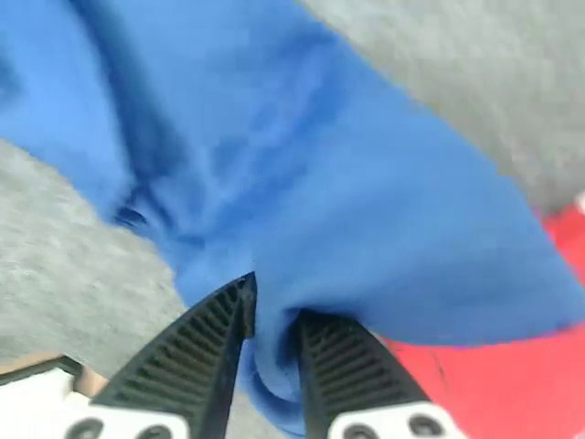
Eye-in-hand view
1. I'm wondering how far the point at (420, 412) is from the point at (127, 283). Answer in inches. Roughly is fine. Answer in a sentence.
The segment joining the point at (127, 283) and the point at (420, 412) has a length of 8 inches.
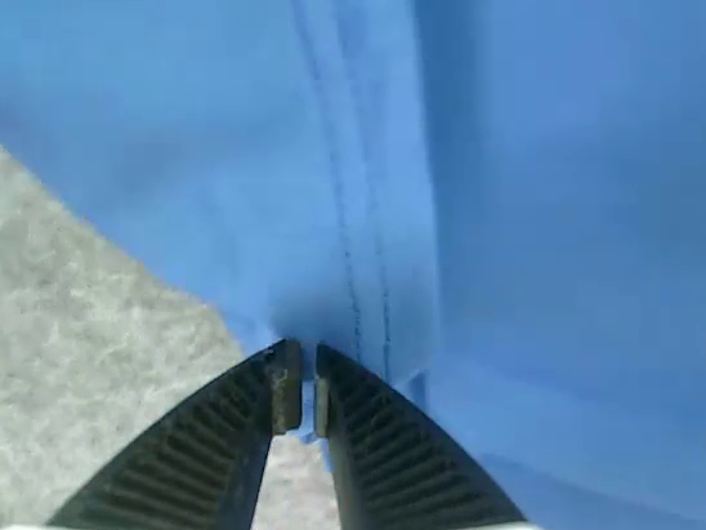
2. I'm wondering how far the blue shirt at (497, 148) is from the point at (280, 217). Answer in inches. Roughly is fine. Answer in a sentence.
The segment joining the point at (280, 217) and the blue shirt at (497, 148) has a length of 2 inches.
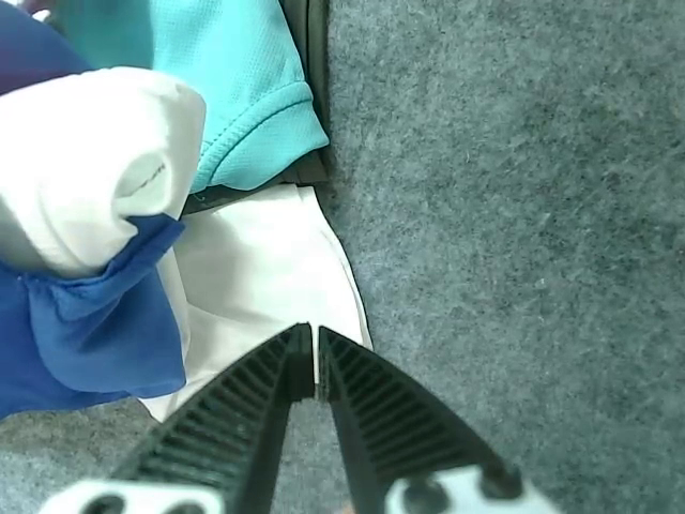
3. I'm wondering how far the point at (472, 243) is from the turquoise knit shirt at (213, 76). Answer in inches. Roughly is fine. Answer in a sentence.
The segment joining the turquoise knit shirt at (213, 76) and the point at (472, 243) has a length of 5 inches.
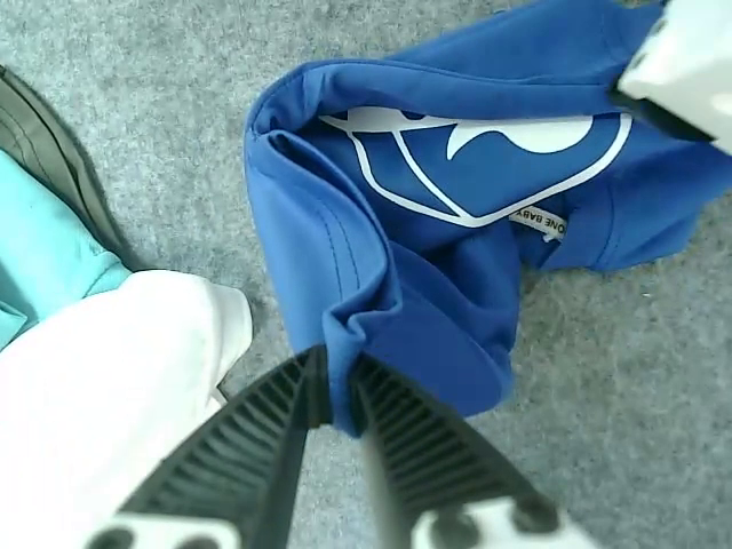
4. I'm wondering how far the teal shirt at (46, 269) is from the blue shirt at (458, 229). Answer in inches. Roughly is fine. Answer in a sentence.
The segment joining the blue shirt at (458, 229) and the teal shirt at (46, 269) has a length of 7 inches.
